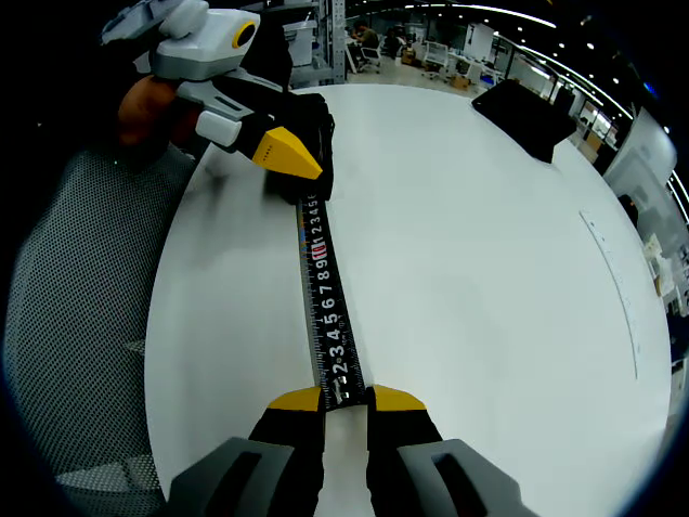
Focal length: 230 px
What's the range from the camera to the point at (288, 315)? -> 149 millimetres
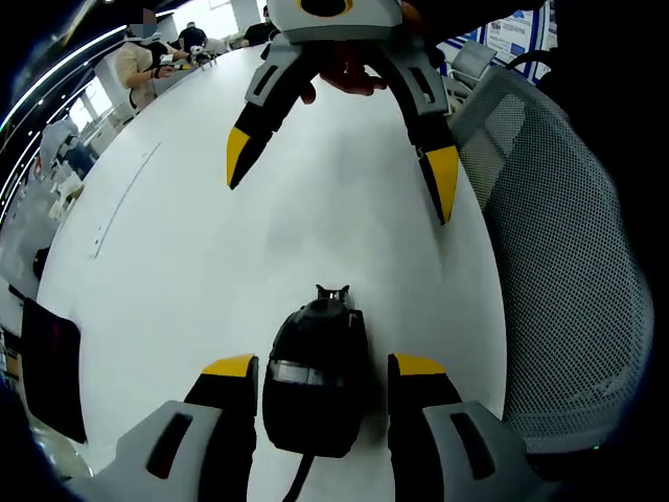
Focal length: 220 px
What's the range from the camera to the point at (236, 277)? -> 196 millimetres
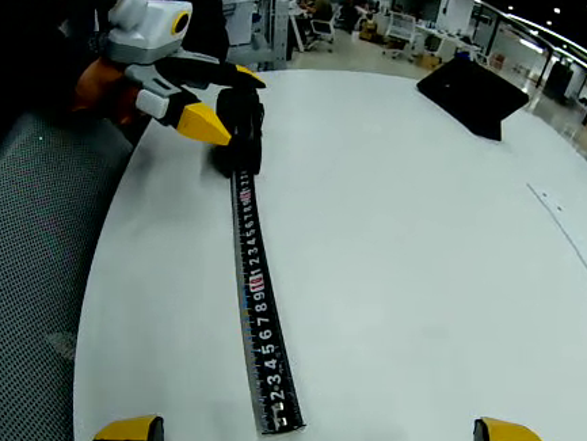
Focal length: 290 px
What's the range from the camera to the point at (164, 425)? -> 135 millimetres
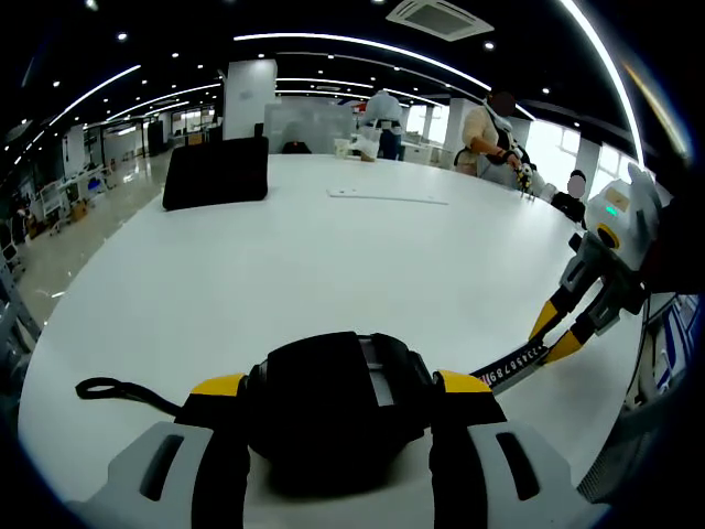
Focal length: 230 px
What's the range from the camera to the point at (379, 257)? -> 307 millimetres
